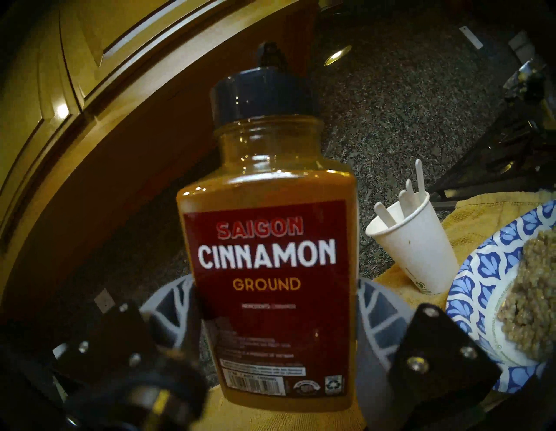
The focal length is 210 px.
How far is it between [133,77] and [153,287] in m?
0.513

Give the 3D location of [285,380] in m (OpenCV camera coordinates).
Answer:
(0.004, 0.077, 0.090)

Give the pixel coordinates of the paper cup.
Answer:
(421,255)

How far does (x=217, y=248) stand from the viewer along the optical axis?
0.085 metres

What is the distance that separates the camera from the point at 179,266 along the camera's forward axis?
0.556 meters

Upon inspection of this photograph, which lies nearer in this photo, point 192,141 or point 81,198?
point 81,198

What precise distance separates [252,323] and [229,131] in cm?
8.2

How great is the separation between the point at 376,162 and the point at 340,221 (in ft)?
1.813

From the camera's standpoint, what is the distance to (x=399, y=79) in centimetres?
55.7

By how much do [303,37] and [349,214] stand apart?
481mm

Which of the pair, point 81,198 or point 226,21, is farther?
point 81,198

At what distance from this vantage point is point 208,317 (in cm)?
9.3

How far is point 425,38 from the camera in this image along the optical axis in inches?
21.97

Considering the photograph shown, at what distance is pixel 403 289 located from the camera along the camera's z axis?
0.884ft

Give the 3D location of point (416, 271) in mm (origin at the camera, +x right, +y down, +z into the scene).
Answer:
(156, 62, 223)

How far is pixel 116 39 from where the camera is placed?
265 millimetres

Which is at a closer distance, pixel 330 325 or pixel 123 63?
pixel 330 325

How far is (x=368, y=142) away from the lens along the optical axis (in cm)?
55.4
